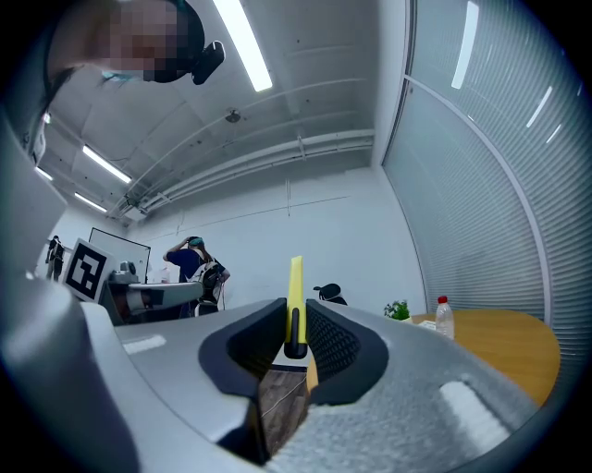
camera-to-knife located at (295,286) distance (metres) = 0.13
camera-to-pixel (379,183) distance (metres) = 1.62
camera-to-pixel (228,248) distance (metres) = 1.90
